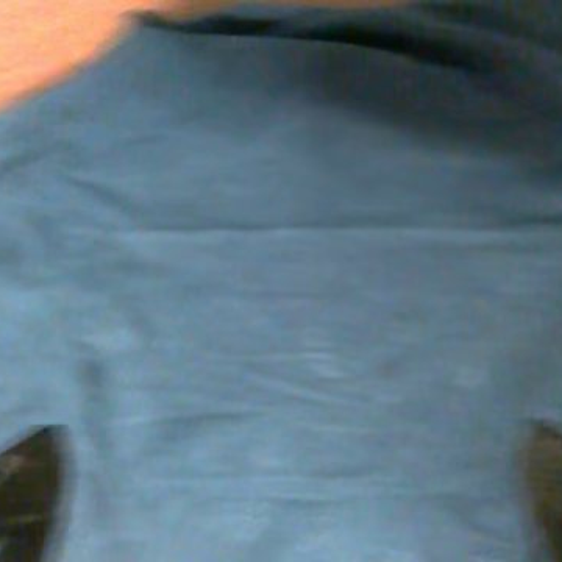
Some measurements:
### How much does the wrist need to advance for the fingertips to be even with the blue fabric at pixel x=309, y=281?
about 5.3 in

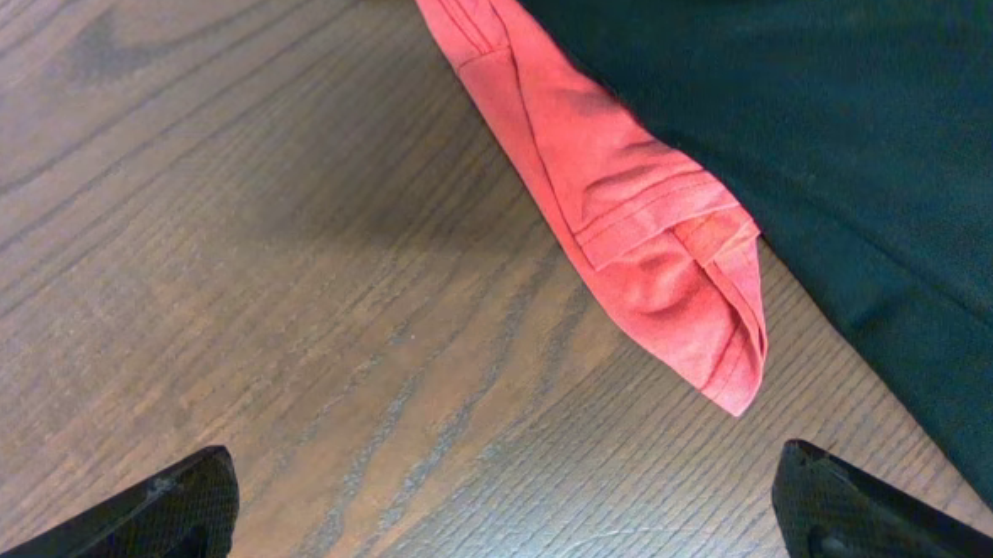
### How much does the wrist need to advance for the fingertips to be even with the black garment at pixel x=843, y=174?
about 5.9 in

